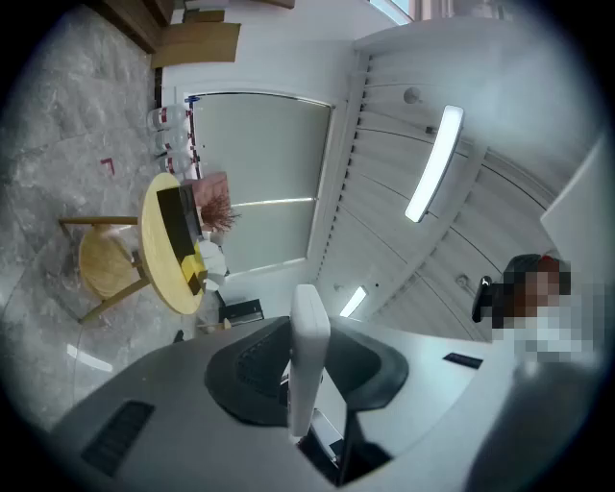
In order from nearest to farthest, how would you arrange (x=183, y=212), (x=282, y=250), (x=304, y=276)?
(x=183, y=212) < (x=282, y=250) < (x=304, y=276)

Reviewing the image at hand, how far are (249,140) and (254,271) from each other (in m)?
2.845

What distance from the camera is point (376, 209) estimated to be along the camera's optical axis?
2102mm

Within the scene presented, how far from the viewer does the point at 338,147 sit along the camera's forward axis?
2241 millimetres

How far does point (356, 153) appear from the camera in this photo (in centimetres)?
219.6

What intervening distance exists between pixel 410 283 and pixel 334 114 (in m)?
2.927

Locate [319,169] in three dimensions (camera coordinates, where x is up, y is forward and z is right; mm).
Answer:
(1524, 2623, 299)

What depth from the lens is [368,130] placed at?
5.950 ft

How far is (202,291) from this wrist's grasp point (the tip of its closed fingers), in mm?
682

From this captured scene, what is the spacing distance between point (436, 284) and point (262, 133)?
3188 mm

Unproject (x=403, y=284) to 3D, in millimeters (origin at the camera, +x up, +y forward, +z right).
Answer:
(-538, 1790, 1406)

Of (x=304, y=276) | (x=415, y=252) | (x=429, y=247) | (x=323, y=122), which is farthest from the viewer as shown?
(x=304, y=276)

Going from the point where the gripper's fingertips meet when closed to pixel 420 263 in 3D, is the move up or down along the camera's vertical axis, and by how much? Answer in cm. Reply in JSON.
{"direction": "down", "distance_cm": 15.2}

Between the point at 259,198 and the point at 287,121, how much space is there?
1.390 m

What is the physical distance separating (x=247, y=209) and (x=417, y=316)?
329.1 cm

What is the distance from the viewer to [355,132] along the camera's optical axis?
2.059 meters

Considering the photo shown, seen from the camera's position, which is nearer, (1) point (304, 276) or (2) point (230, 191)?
(2) point (230, 191)

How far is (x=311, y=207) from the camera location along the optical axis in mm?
3136

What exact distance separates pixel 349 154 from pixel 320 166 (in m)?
0.593

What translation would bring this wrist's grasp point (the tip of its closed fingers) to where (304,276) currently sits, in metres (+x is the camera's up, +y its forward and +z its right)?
(-0.828, 4.199, -0.012)

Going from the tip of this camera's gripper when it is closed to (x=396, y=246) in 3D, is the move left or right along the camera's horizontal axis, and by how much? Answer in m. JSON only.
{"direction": "right", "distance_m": 1.314}

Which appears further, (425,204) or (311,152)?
(311,152)

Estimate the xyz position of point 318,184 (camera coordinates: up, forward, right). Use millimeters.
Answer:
(1291, 2843, 296)

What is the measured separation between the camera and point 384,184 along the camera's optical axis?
1.855 meters

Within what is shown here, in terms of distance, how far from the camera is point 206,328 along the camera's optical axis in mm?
2009

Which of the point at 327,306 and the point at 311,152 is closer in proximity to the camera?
the point at 311,152

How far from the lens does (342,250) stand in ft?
10.262
